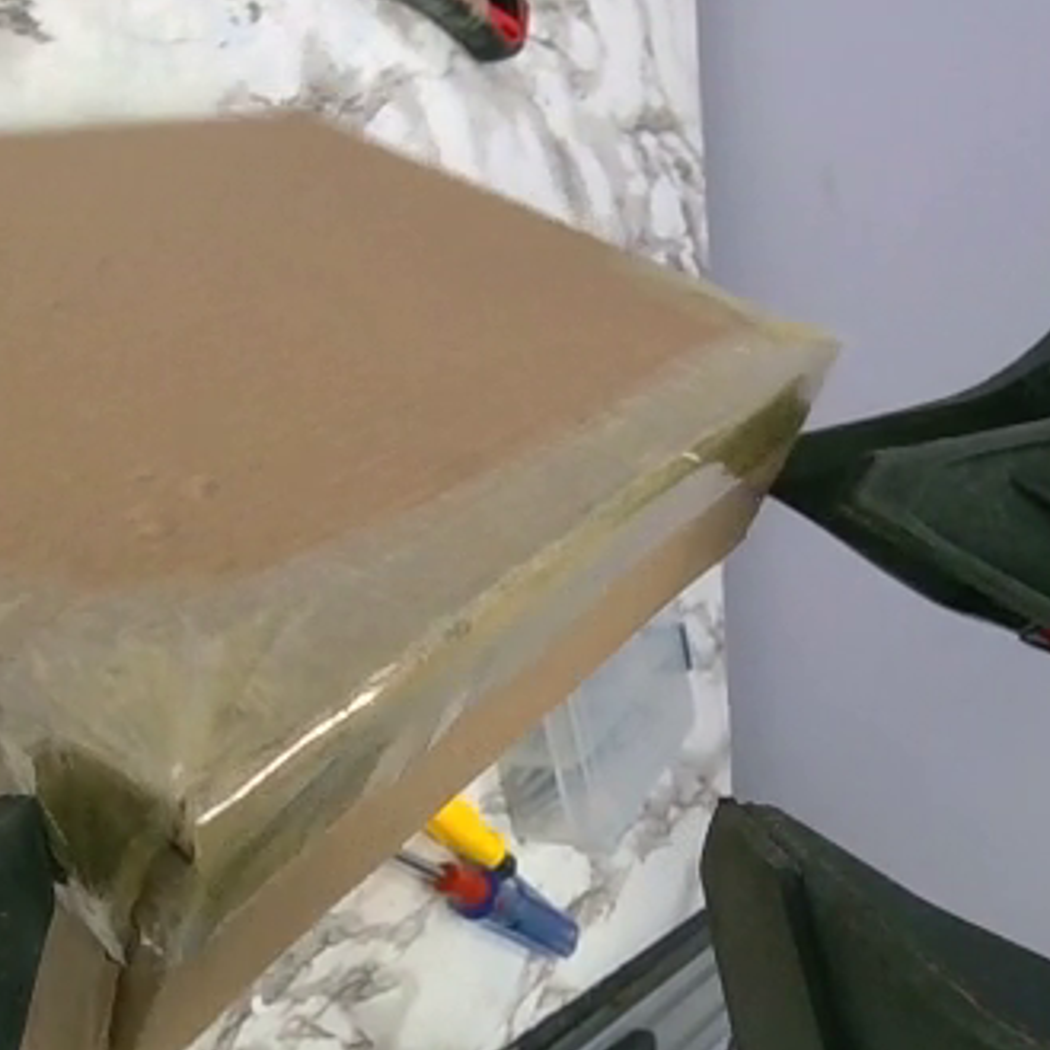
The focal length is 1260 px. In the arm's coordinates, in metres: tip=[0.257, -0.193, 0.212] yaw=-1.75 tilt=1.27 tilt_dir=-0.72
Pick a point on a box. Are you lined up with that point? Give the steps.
Box: pixel (183, 480)
Going straight down, the gripper lands at: (291, 826)
Error right in the image ≈ 0.012 m (measured parallel to the ground, though from here the point appears left of the landing spot)
Error up in the image ≈ 0.051 m
Image right, in the arm's axes = (cos(yaw), sin(yaw)) = (cos(-1.75), sin(-1.75)) = (-0.178, -0.984)
Image up, in the arm's axes = (-sin(yaw), cos(yaw)) = (0.984, -0.178)
Move = error right × image right + error up × image up = 0.012 × (-0.178, -0.984) + 0.051 × (0.984, -0.178) = (0.048, -0.021) m
New position = tip + move = (0.257, -0.193) + (0.048, -0.021) = (0.305, -0.214) m
Distance to move = √(0.048² + (-0.021)²) = 0.052 m
Lined up (within 0.02 m)? 0.052 ≥ 0.02, so no
